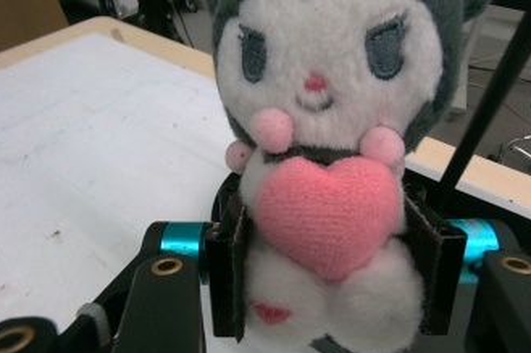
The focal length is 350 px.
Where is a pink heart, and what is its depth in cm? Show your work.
Pixel: (331, 215)
Endpoints: (281, 164), (378, 249)
Size in the image = √((378 − 281)² + (249 − 164)²) = 129 px
Physical size ≈ 2.8 cm
Distance from the camera = focal length × physical size ÷ size in the image = 350 × 2.8 ÷ 129 = 7.6 cm
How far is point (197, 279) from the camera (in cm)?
6.5
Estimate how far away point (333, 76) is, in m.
0.07
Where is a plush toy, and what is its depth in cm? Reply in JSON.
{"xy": [328, 145], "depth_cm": 7.9}
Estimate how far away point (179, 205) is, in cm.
29.9
